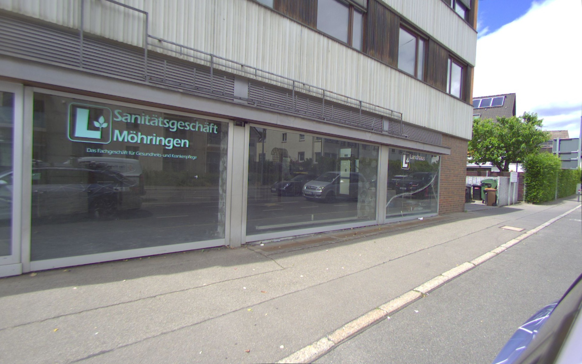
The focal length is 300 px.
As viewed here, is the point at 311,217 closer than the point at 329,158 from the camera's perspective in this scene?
Yes

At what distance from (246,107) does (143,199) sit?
574 cm

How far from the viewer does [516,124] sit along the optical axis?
63.9 ft

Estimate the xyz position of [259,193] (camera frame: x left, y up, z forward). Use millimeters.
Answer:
(1225, -629, 13263)

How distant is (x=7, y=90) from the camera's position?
11.9ft

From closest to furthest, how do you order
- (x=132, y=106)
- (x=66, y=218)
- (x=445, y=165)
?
(x=132, y=106), (x=66, y=218), (x=445, y=165)

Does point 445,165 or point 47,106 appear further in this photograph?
point 445,165

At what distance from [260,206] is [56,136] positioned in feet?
20.2

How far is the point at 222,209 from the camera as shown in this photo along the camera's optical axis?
5734 millimetres

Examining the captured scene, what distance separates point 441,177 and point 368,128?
469 centimetres

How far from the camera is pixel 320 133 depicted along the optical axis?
7063 millimetres

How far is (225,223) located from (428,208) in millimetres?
8255

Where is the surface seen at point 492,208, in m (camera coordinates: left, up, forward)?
(-10.04, -1.40, 14.71)

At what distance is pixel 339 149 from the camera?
18403mm

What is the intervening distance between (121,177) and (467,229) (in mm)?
10075

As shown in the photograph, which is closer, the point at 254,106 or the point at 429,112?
the point at 254,106

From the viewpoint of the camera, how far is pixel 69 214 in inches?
301

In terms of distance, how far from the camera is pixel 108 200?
10903 mm

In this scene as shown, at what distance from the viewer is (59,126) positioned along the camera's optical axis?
7.43m

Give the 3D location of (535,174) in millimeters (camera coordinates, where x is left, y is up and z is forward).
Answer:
(-15346, 215, 18568)

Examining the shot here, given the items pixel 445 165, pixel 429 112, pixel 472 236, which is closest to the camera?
pixel 472 236

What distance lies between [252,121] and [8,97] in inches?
137

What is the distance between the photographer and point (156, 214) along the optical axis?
8056 mm
